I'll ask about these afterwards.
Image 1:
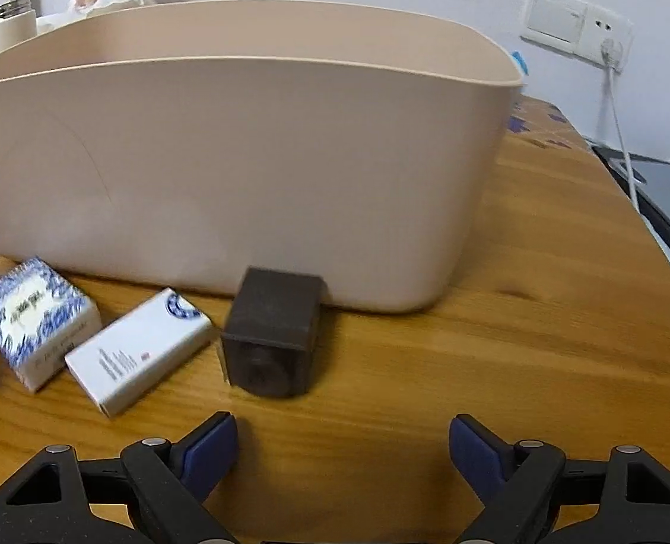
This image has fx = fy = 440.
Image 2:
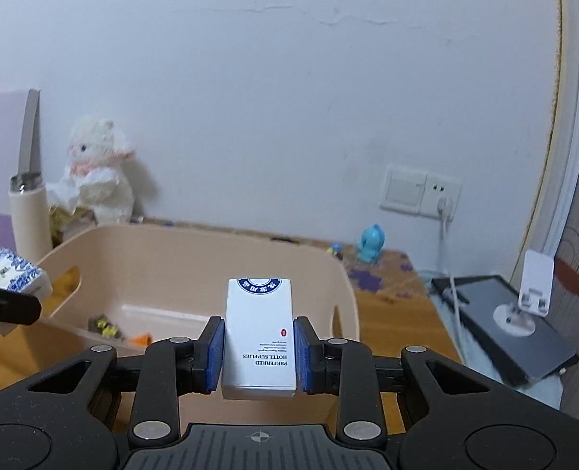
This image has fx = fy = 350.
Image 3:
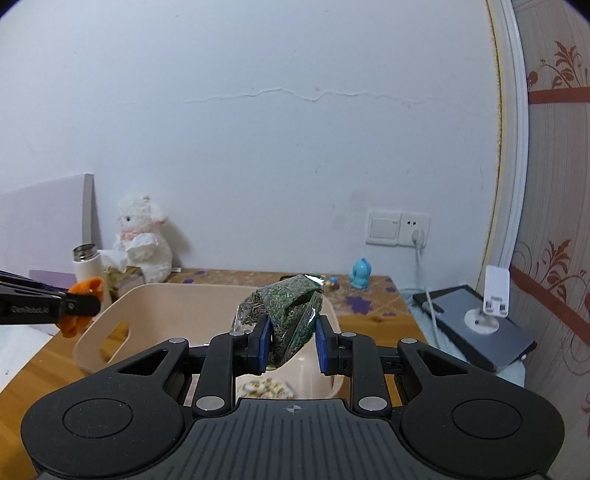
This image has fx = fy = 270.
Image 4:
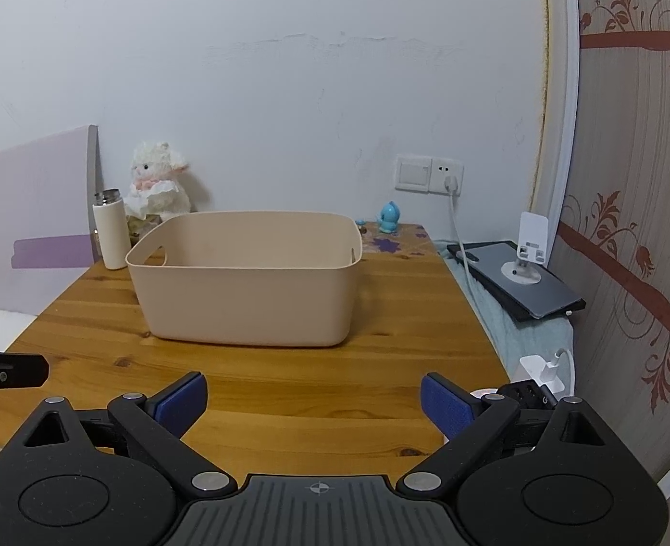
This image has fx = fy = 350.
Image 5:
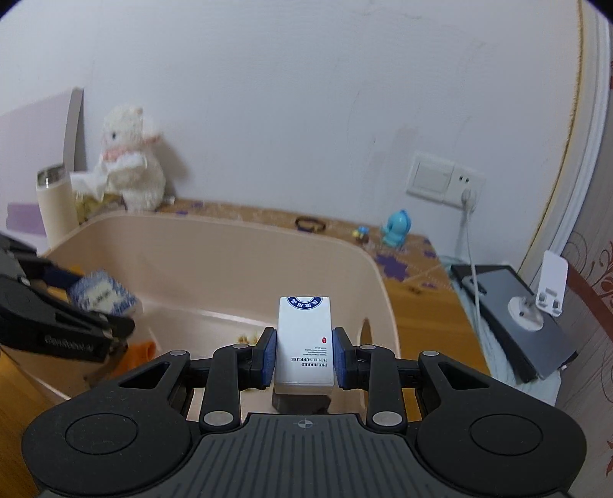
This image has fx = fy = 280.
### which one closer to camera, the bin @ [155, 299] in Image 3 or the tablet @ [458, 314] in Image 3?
bin

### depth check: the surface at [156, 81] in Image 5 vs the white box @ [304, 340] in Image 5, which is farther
surface at [156, 81] in Image 5

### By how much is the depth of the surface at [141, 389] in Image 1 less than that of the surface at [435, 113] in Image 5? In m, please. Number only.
0.286

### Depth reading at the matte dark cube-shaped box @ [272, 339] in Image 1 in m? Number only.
0.154

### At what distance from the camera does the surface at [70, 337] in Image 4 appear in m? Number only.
0.422

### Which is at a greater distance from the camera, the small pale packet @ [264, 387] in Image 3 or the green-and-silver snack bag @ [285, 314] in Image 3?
small pale packet

